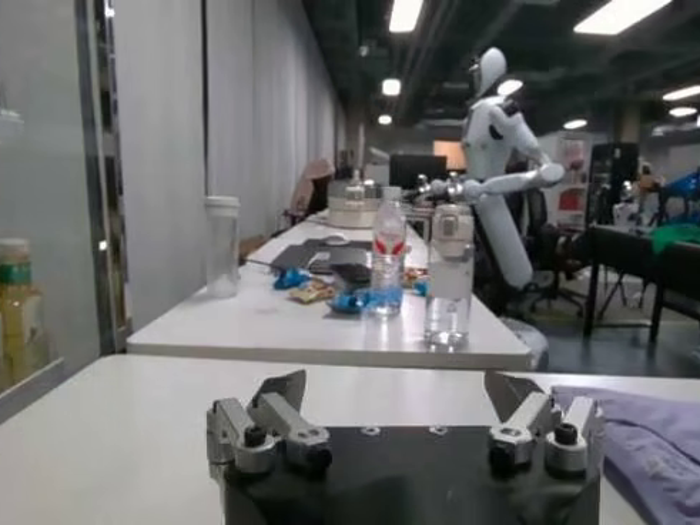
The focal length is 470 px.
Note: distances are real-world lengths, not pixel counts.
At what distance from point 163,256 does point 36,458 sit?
2.243 metres

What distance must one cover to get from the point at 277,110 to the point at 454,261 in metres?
4.674

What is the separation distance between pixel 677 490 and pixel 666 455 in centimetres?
3.9

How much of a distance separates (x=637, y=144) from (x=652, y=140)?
0.207 m

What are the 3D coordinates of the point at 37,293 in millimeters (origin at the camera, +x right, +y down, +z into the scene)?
(-454, 45, 695)

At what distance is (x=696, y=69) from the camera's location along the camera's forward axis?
656.5 centimetres

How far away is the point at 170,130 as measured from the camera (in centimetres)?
254.4

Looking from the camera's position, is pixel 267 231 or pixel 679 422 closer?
pixel 679 422

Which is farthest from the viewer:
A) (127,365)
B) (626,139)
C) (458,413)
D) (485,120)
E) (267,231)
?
(626,139)

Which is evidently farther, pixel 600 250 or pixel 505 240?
pixel 600 250

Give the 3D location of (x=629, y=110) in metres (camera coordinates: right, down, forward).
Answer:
(4.174, -2.265, 6.854)

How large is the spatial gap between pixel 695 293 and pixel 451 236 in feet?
6.934

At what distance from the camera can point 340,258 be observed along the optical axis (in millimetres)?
1351

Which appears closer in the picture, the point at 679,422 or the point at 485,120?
the point at 679,422

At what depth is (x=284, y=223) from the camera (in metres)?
5.508

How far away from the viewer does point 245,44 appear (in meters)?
3.802

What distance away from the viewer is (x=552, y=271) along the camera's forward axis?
4115mm

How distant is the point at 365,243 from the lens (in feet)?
5.771

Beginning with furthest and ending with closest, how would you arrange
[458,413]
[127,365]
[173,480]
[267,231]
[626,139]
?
[626,139], [267,231], [127,365], [458,413], [173,480]

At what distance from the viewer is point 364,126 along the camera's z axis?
740.1 centimetres

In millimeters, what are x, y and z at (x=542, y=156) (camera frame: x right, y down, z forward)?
(848, -466, 2039)

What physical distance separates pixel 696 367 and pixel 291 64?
4.941m

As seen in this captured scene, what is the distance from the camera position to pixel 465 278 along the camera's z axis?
0.696 meters
